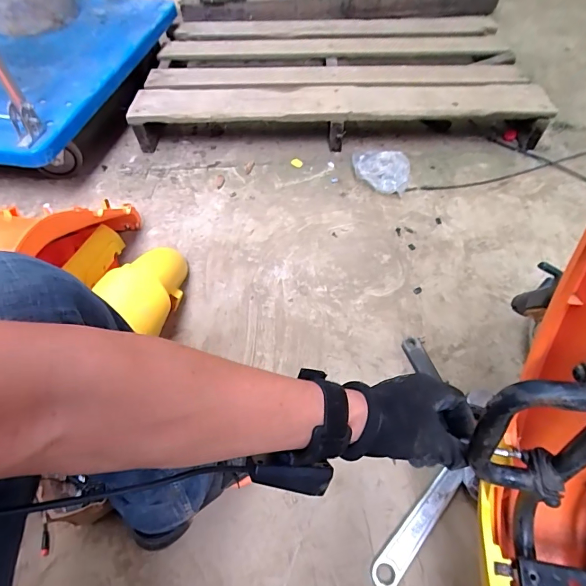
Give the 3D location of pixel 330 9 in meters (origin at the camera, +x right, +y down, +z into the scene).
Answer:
(0.148, -1.127, 1.508)

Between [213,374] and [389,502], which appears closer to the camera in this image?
[213,374]

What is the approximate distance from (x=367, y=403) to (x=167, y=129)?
1.007 meters

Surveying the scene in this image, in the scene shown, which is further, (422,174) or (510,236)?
(422,174)

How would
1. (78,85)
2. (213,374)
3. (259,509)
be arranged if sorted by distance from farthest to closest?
(78,85)
(259,509)
(213,374)

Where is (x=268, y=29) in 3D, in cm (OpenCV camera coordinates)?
(-7.9, -85.3, 122.8)

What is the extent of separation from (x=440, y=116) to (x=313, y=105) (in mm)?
337

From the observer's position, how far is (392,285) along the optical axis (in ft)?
2.679

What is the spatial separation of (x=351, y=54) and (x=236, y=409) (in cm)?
131.9

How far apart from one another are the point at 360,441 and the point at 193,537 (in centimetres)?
41.0

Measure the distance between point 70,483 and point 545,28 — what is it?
6.729ft

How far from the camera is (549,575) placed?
1.156 ft

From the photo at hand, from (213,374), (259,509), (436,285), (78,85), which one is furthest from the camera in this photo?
(78,85)

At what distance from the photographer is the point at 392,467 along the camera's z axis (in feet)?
2.001

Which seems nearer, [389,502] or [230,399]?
[230,399]

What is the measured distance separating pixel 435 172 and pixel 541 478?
2.847 feet

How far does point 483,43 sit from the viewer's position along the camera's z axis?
4.020ft

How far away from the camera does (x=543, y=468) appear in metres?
0.330

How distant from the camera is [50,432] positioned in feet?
0.642

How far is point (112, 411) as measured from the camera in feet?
0.687

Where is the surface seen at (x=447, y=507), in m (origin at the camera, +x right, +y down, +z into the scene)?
(0.235, 0.326, 0.577)

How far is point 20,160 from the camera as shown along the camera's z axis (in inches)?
33.14

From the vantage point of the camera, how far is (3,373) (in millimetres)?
178
